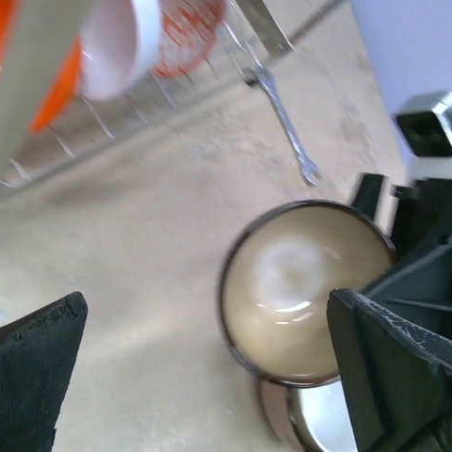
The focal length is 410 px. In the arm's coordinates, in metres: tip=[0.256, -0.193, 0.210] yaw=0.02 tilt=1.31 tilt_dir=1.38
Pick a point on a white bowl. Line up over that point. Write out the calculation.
White bowl: at (121, 25)
Spot straight below the gripper: (50, 349)
Error right in the image ≈ -0.024 m, after correcting for the viewing angle (in raw pixels, the point is right of the landing spot)
Error up in the image ≈ 0.192 m
Image right, in the arm's axes = (cos(yaw), sin(yaw)) = (cos(0.02), sin(0.02)) = (1.000, 0.020)
Image up, in the arm's axes = (-sin(yaw), cos(yaw)) = (-0.020, 1.000)
Move = error right * image right + error up * image up = -0.024 * (1.000, 0.020) + 0.192 * (-0.020, 1.000) = (-0.028, 0.192) m
Goal = tip + move = (0.256, -0.193) + (-0.028, 0.192) = (0.228, -0.001) m
Length of the move = sqrt((-0.028)^2 + 0.192^2) = 0.194 m
Lined up before moving (within 0.02 m)? 0.194 >= 0.02, so no
